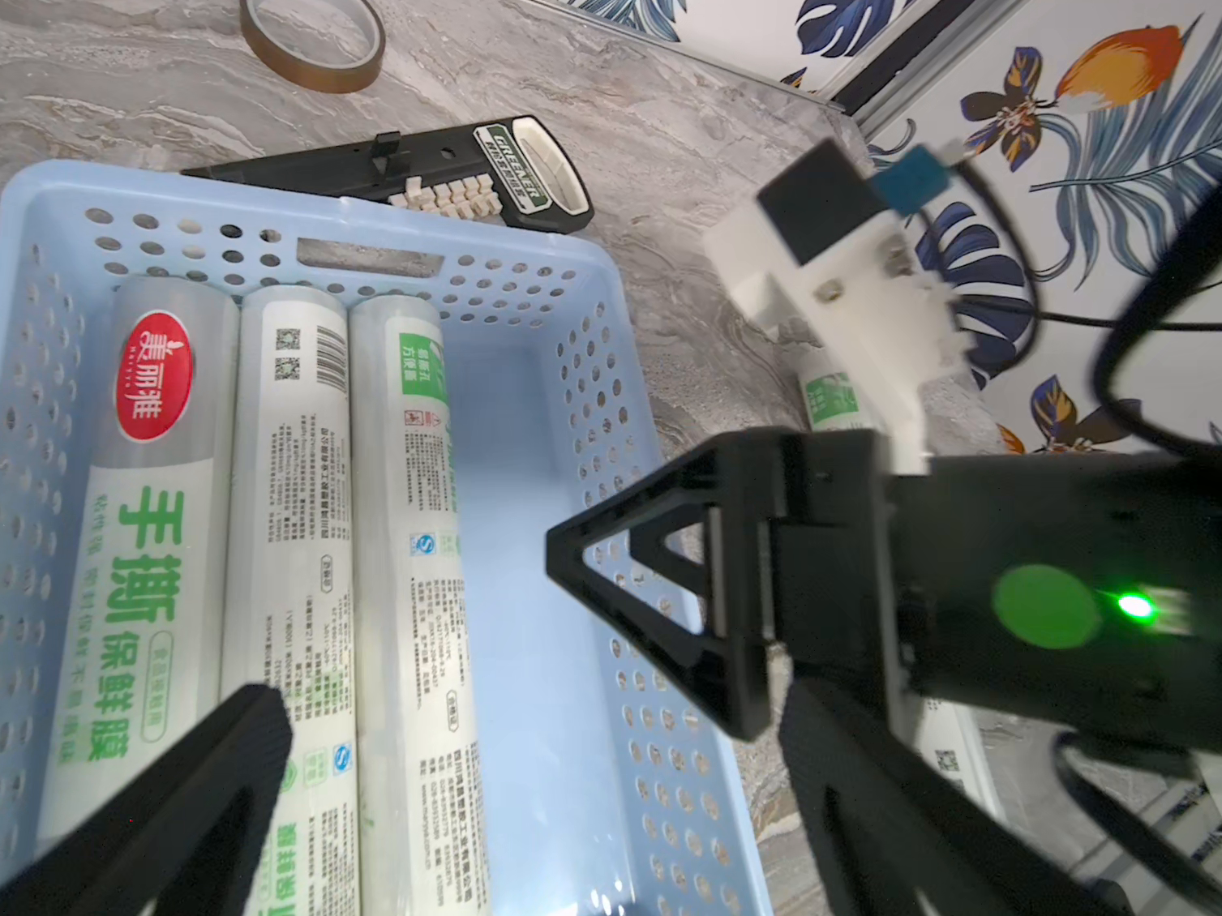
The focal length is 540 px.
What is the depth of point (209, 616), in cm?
20.7
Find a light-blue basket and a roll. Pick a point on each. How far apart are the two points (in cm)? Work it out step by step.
Light-blue basket: at (621, 834), depth ≈ 27.0 cm
Roll: at (421, 787), depth ≈ 20.9 cm
Gap in the image plane ≈ 10.6 cm
Depth gap = 27.0 - 20.9 = 6.1 cm
Distance = √(gap in the image plane² + depth gap²) = √(10.6² + 6.1²) = 12.2 cm
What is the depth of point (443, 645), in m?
0.233
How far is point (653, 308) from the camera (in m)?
0.419
